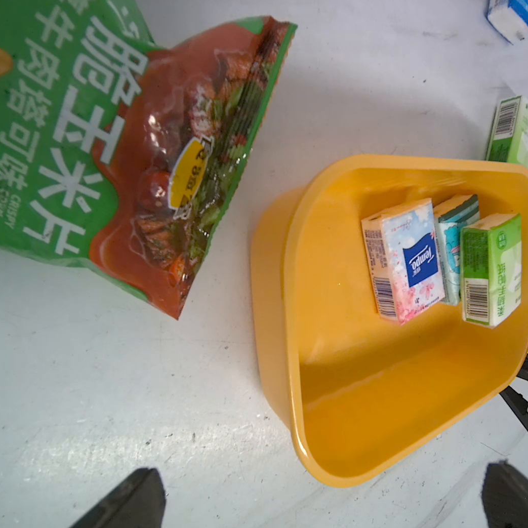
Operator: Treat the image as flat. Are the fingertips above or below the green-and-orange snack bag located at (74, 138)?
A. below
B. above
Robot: A
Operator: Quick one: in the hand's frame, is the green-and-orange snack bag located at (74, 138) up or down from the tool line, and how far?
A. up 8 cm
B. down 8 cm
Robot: A
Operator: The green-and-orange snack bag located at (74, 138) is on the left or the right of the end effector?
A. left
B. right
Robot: A
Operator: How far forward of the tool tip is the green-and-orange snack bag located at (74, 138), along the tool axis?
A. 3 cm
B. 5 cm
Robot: B
